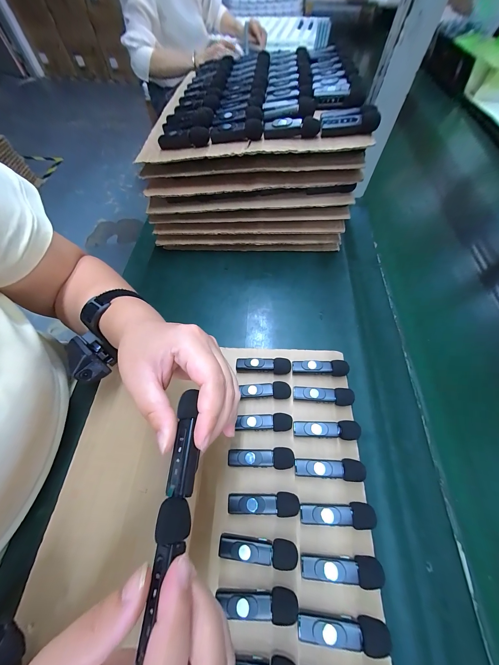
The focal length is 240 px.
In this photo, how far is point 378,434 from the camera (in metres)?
0.254

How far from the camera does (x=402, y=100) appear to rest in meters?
0.319

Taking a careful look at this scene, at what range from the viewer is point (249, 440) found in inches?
10.05

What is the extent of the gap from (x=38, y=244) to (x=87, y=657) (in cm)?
29.0

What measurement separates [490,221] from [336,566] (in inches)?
56.42

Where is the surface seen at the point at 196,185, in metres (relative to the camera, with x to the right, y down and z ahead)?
(-0.074, -0.203, 0.327)

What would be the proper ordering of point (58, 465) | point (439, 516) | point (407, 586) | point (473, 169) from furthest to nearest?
point (473, 169)
point (58, 465)
point (439, 516)
point (407, 586)

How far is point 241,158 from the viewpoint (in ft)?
0.959

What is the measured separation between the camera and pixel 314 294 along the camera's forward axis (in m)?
0.348

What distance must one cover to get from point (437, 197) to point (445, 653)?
138.8 centimetres

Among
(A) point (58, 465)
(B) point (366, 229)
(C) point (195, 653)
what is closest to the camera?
(C) point (195, 653)

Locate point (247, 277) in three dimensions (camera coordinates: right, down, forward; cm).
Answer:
(-0.3, -8.6, 36.8)

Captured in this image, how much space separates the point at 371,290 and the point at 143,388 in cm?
31.9

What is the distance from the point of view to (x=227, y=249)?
0.393 meters

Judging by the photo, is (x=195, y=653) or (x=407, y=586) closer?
(x=195, y=653)

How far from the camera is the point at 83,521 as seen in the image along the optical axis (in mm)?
222

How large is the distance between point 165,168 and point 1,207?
18.5 cm

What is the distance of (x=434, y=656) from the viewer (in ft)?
0.577

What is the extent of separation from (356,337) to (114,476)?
0.319 meters

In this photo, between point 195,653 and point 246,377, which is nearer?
point 195,653

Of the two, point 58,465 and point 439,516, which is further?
point 58,465

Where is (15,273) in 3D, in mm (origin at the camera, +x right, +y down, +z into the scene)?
(-213, -53, 215)

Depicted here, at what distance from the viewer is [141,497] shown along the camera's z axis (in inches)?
9.10
